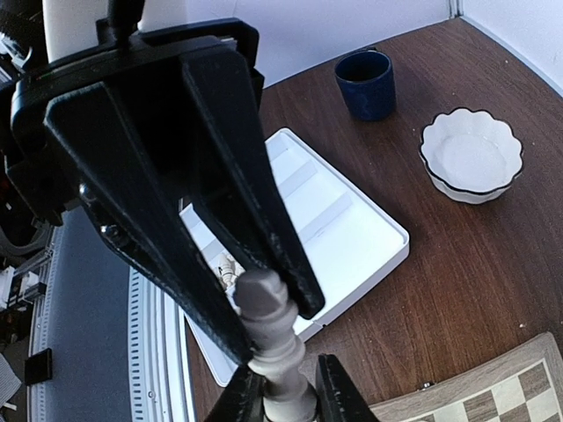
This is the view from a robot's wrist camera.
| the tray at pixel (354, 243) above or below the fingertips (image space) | above |
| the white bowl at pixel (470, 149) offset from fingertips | right 250 mm, up 20 mm, forward 292 mm |
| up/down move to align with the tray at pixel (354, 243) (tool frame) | down 97 mm |
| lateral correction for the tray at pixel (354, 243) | right |
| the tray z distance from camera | 360 mm |
